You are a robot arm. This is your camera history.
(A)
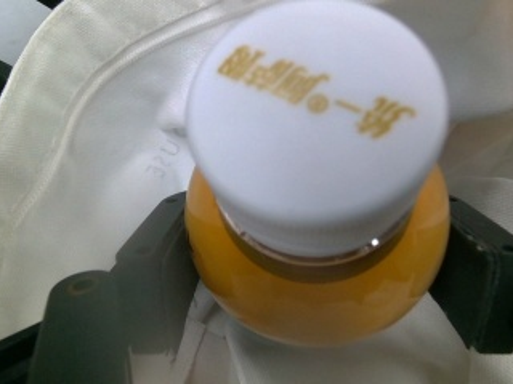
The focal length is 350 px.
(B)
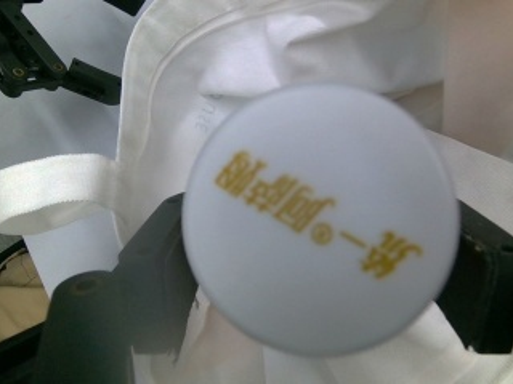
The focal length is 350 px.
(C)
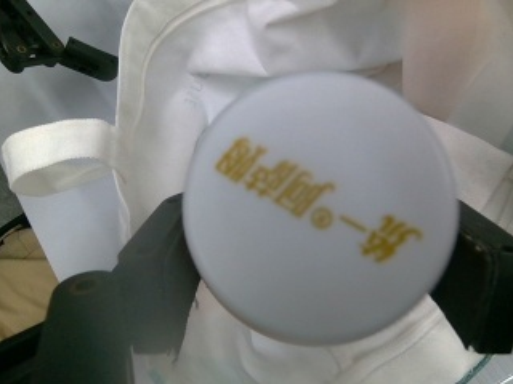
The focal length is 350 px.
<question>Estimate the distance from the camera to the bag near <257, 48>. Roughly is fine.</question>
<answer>~24 centimetres.</answer>
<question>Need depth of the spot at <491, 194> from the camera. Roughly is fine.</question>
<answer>~17 centimetres.</answer>
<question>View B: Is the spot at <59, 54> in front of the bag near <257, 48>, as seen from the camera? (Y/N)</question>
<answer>N.</answer>
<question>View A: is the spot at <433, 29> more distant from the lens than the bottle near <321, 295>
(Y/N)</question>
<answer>Y.</answer>
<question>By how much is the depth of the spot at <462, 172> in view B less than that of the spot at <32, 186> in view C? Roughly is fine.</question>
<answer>6 centimetres.</answer>
